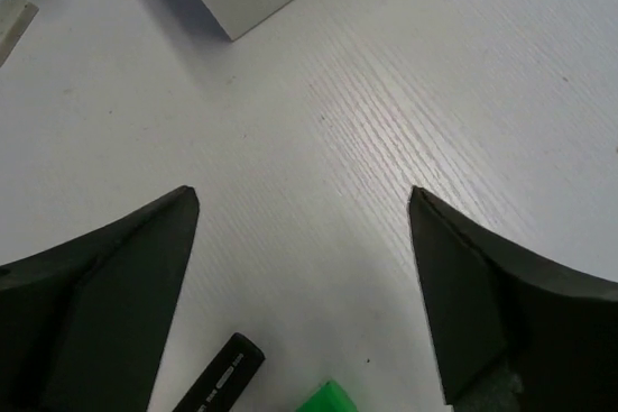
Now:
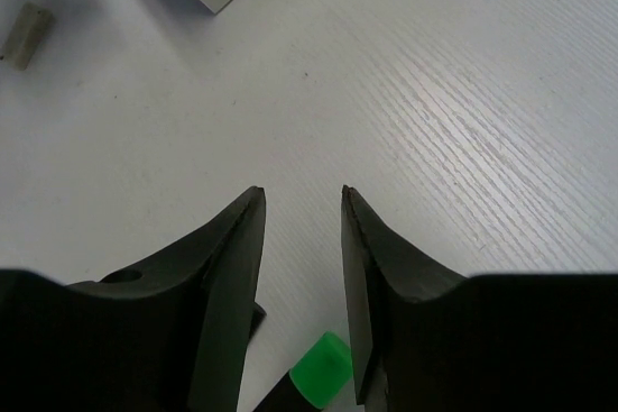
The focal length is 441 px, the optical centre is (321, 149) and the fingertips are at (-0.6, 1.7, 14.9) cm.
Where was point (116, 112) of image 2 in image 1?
[109, 129]
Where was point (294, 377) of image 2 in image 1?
out of view
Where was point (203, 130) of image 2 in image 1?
[209, 161]
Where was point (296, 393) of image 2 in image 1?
out of view
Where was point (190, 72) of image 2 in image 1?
[199, 97]
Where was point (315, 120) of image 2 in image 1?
[329, 166]
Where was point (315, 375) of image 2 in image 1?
out of view
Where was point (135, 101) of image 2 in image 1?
[133, 120]
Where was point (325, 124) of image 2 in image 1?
[339, 170]
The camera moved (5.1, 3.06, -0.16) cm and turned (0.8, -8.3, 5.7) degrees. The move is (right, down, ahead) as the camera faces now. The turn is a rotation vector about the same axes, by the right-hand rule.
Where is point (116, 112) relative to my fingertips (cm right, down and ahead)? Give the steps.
In image 1: (109, 129)
Lens distortion: small
Corrected for the turn = (109, 129) rotated by (-0.8, 8.3, -5.7) degrees = (182, 153)
Parallax in x = 182 - 116 = 66 px
Pixels from centre = 182 - 321 = -139 px
Depth = (focal length * move right - pixels from centre * move ahead) / parallax = (441 * 5.1 - (-139) * (-0.16)) / 66 = (2249.1 - 22.24) / 66 = 2226.86 / 66 = 33.7 cm
Right of the camera ≈ -15.9 cm
Down from the camera ≈ -2.8 cm
Offset = (right, down, depth) - fingertips = (-15.9, -2.8, 33.7) - (-0.6, 1.7, 14.9) = (-15.3, -4.5, 18.8) cm
Between the fingers? no
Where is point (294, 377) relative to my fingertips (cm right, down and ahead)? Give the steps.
In image 1: out of view, so can't triangulate
Estimated depth ≈ 24.2 cm
Right of the camera ≈ -1.5 cm
Down from the camera ≈ 12.7 cm
Offset = (right, down, depth) - fingertips = (-1.5, 12.7, 24.2) - (-0.6, 1.7, 14.9) = (-0.9, 11.0, 9.3) cm
Between the fingers? no
